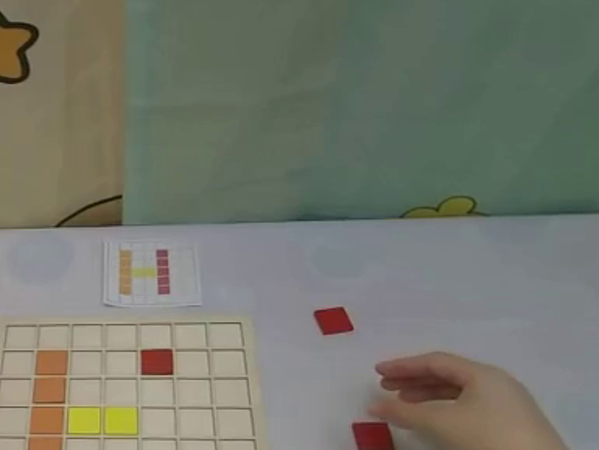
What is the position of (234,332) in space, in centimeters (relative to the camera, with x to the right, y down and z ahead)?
(-5.0, 9.9, 62.5)

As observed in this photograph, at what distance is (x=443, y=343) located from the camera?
0.652 metres

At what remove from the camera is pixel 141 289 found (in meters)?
0.644

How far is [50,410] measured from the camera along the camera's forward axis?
1.761ft

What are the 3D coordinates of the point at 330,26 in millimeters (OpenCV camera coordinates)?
(18, -156, 582)

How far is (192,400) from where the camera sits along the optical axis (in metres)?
0.575

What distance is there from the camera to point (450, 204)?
76.1 centimetres

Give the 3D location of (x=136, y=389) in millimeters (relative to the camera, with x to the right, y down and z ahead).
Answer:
(-123, 146, 571)

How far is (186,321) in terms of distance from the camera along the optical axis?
62.4cm

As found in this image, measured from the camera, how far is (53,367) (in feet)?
1.866

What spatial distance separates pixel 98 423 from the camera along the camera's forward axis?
0.541m

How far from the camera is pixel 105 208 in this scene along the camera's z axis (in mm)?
711
